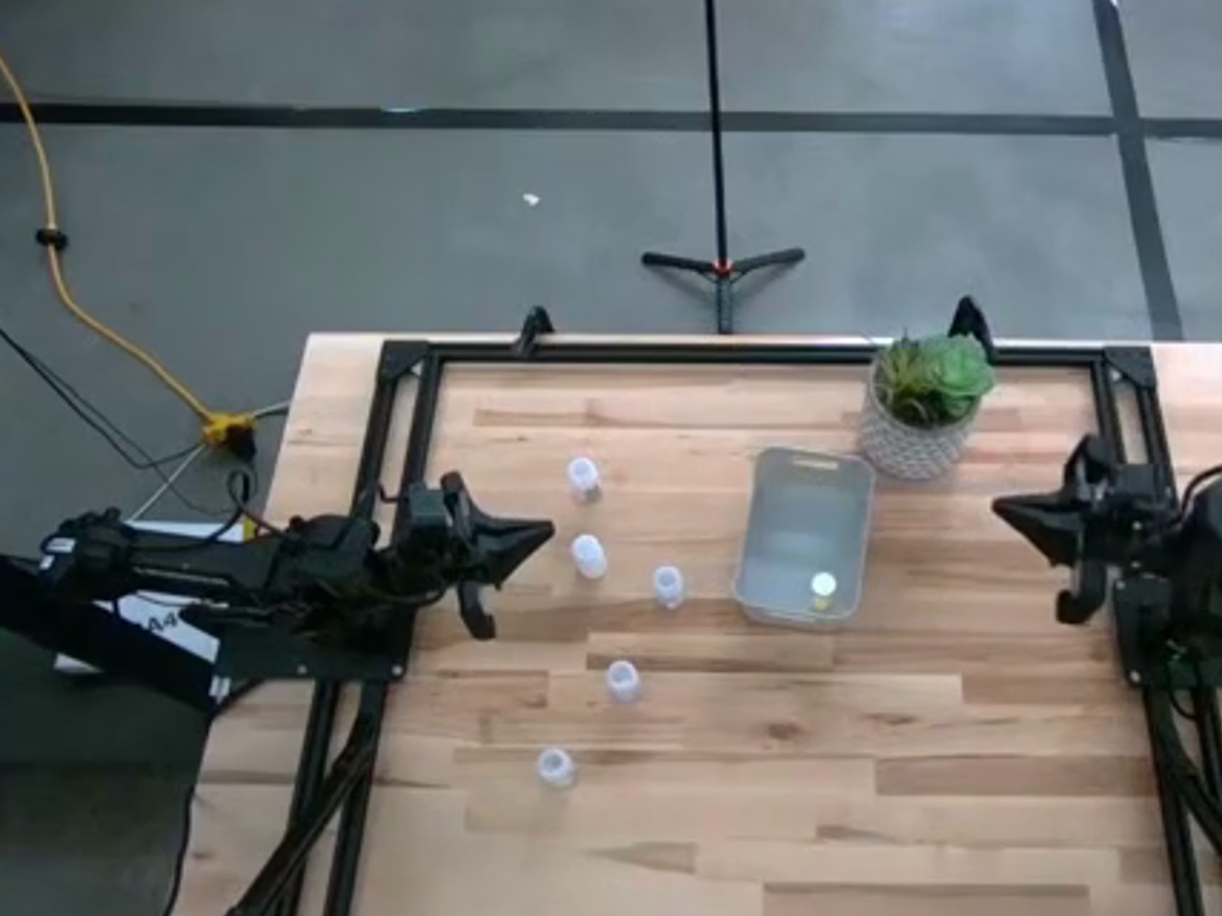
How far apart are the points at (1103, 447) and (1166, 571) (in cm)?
12.8
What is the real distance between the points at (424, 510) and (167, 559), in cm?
26.0
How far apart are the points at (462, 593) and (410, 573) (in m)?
0.067
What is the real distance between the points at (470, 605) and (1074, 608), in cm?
53.2
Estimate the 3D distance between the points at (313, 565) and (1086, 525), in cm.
68.5
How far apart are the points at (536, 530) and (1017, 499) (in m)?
0.465
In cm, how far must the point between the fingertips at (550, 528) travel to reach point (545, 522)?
0.8
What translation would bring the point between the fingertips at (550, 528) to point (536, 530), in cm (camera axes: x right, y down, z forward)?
-1.5, 0.3, 0.3
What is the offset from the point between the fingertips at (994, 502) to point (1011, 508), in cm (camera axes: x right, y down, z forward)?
1.3, 0.5, -1.1
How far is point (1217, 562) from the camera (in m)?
0.787
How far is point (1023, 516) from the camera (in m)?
0.841
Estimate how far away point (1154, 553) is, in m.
0.821
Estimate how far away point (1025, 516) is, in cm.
83.9
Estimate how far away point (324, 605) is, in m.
0.901
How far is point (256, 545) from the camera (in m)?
0.861
